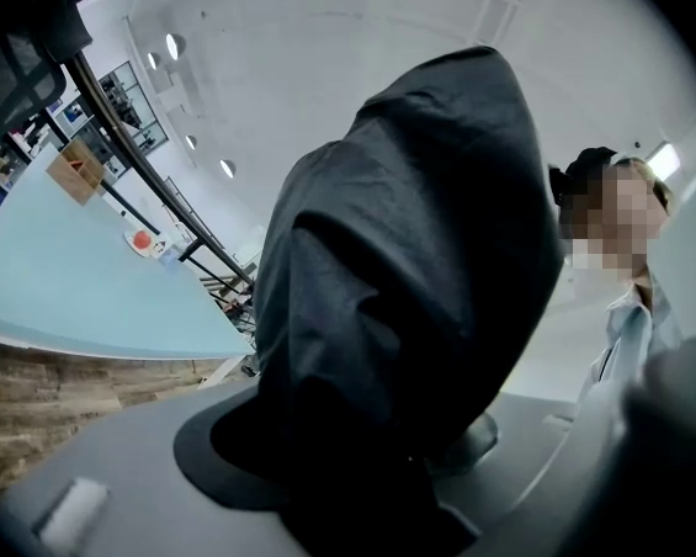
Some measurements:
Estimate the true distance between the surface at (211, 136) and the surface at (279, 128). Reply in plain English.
About 9.4 feet.
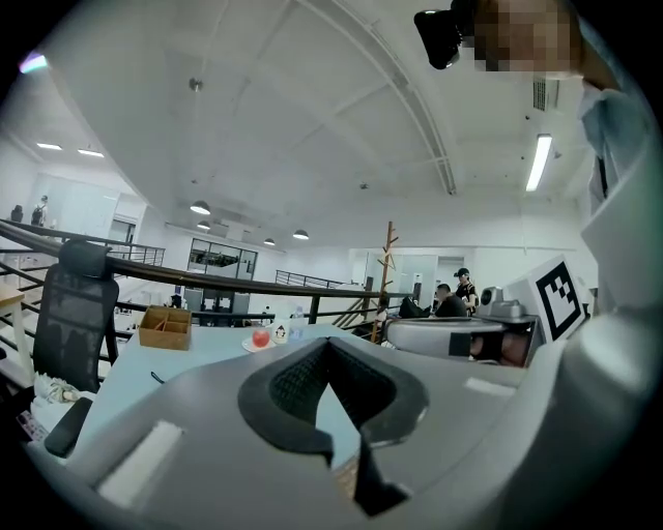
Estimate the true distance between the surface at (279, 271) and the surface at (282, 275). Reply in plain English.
About 0.7 feet.
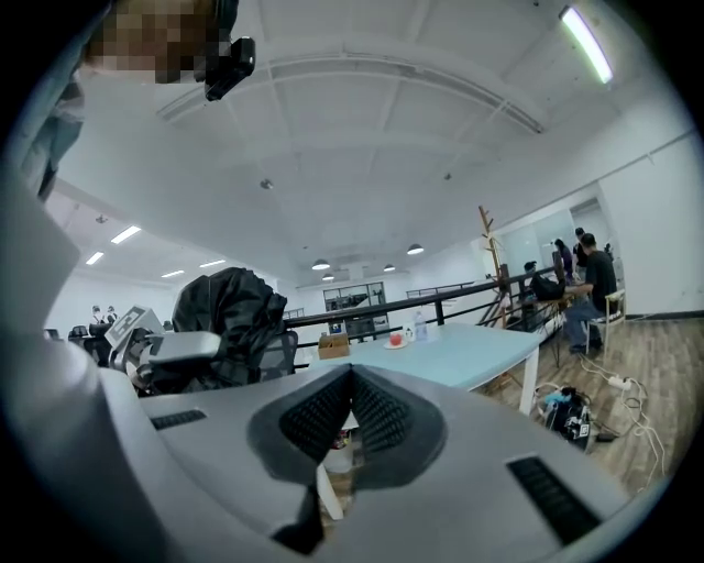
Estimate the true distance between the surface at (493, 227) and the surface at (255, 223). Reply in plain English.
About 18.3 feet.
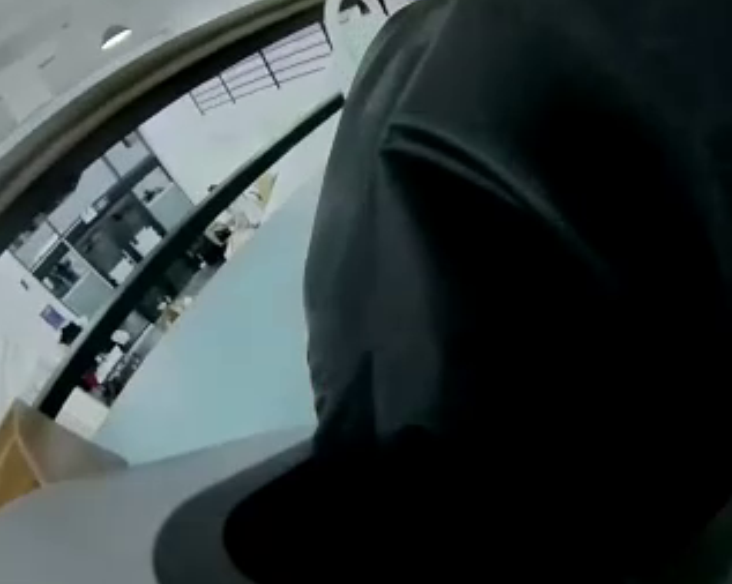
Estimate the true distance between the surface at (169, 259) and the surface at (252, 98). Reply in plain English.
About 18.4 feet.
